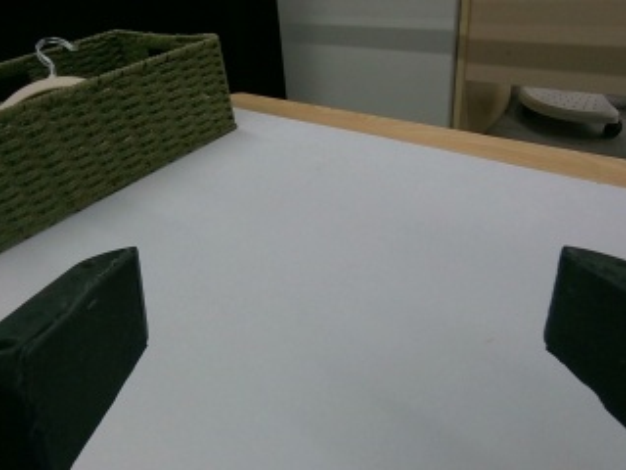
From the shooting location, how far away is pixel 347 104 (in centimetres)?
174.9

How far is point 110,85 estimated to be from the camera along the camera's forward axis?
1.441ft

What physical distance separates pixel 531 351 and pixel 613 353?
0.652 feet

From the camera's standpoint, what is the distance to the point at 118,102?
1.477 ft

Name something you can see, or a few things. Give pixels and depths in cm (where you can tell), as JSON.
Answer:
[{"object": "hook", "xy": [51, 71]}, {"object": "basket", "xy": [40, 155], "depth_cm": 40.4}]

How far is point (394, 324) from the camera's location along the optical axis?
0.920 feet

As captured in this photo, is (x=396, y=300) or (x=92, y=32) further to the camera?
(x=92, y=32)

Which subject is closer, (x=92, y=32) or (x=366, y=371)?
(x=366, y=371)

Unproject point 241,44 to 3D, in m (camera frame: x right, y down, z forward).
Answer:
(-0.237, -0.634, 1.403)

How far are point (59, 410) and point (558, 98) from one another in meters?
2.024

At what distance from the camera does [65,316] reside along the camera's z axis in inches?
2.56

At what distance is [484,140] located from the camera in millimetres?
508

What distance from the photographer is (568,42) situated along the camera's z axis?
122.3cm

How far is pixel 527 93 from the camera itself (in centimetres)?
177.6

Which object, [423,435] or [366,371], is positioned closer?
[423,435]

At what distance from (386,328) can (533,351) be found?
8.7 centimetres

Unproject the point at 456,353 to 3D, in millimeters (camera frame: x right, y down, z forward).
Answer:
(86, 71, 257)

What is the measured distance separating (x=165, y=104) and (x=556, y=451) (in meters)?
0.482
